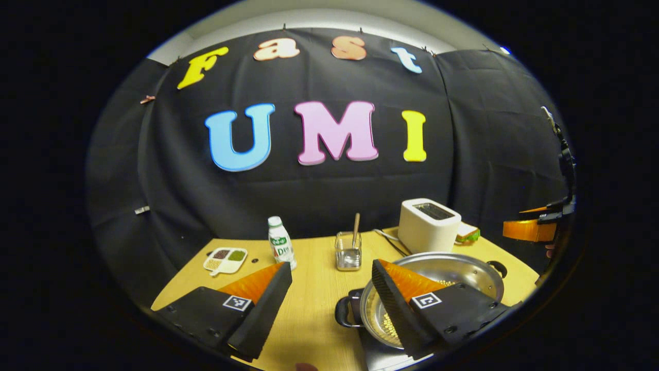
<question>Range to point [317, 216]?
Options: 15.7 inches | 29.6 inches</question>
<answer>29.6 inches</answer>
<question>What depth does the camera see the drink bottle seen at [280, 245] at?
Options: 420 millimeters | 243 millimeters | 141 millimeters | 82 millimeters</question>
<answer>420 millimeters</answer>
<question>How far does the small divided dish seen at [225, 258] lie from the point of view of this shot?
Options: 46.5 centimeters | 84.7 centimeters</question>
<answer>46.5 centimeters</answer>
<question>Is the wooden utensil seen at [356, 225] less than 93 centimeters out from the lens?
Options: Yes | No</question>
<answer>Yes</answer>
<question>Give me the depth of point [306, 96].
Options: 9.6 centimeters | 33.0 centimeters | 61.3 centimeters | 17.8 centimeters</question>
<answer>61.3 centimeters</answer>
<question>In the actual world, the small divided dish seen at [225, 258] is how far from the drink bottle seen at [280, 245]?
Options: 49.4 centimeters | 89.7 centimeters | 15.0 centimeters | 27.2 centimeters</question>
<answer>27.2 centimeters</answer>
